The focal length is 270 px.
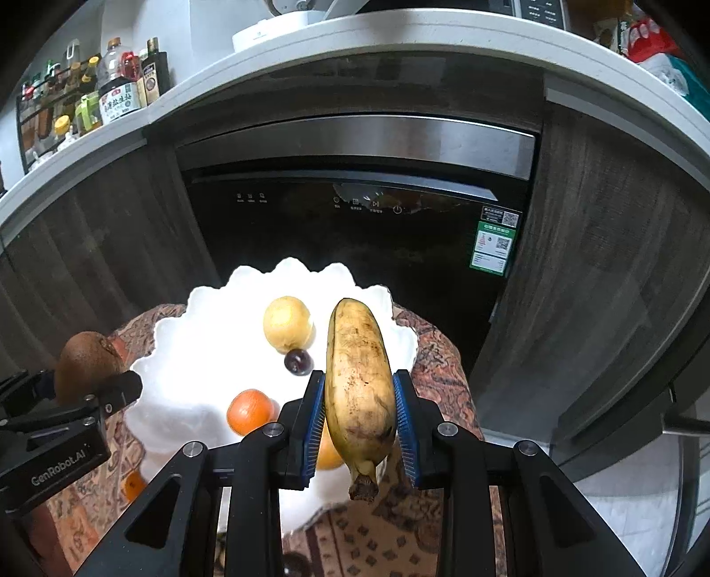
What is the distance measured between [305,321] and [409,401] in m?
0.198

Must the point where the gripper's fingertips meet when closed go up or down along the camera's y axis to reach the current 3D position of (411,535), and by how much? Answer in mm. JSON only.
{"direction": "down", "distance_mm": 147}

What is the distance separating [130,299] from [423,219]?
58.4 centimetres

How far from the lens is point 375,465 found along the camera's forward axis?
3.59 inches

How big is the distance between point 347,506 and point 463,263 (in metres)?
0.296

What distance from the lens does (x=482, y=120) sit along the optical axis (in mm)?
202

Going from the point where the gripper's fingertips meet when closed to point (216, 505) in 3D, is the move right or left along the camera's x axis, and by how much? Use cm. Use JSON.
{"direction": "left", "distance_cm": 4.2}

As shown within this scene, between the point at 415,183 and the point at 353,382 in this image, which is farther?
the point at 415,183

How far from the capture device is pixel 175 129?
350 millimetres

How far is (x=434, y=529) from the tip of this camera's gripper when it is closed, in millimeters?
159

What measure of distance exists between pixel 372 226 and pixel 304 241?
0.413 ft

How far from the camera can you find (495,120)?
19.6 centimetres

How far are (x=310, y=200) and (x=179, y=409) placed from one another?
312mm

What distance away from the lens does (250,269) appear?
1.028 feet

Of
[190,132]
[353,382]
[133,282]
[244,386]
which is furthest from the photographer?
[133,282]

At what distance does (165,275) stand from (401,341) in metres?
0.564

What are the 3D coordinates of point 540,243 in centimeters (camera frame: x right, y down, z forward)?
(20.8, -7.1, 25.6)

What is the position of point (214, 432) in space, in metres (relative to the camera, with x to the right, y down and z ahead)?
(-0.144, 0.127, 0.225)

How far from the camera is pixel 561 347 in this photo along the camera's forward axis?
330 millimetres

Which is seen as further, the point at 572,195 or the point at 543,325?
the point at 543,325

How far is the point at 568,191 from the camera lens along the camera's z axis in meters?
0.202

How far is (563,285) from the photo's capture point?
0.890 ft

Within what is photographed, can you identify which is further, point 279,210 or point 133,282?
point 133,282

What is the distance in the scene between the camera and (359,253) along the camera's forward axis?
0.388m

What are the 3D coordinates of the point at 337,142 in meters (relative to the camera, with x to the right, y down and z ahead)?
(-0.025, -0.193, 0.282)

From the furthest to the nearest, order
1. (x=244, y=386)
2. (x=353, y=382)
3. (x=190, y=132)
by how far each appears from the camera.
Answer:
(x=190, y=132), (x=244, y=386), (x=353, y=382)

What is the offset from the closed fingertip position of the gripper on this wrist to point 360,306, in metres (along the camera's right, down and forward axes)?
(0.000, -0.036, 0.011)
